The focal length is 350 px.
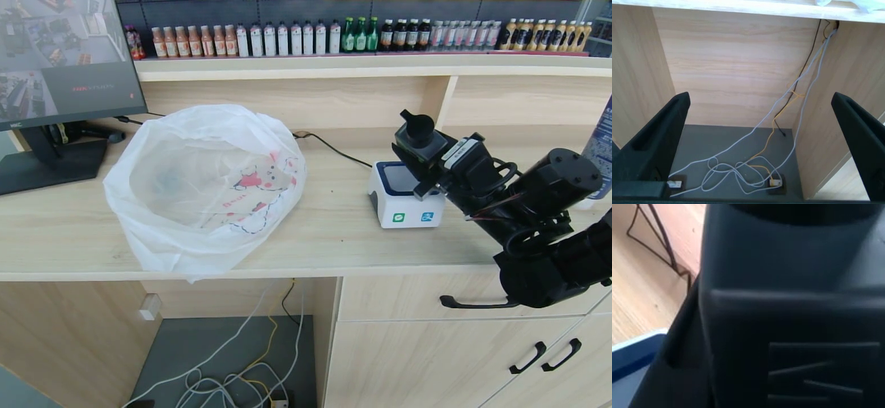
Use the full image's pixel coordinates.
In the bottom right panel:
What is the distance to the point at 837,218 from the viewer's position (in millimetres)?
59

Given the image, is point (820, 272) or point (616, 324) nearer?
point (820, 272)

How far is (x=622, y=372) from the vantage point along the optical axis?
0.446ft

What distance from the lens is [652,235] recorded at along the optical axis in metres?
0.48

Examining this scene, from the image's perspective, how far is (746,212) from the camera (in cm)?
6.2

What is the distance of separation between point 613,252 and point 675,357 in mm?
318

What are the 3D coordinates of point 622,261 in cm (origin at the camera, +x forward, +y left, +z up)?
(36.4, 13.3, 4.8)

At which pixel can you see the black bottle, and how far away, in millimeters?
(812, 300), 50 millimeters

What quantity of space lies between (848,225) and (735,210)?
2.1 centimetres

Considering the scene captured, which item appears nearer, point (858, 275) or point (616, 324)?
point (858, 275)

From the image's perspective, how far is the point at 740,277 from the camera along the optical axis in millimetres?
52

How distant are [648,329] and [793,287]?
0.884ft

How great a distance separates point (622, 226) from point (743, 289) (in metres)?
0.43

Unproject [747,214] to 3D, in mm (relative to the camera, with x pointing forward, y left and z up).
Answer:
(62, 0, 17)

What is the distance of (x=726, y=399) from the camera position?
0.214 feet

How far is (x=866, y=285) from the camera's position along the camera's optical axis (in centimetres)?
5.2

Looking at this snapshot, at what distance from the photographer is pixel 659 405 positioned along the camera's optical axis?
0.07m
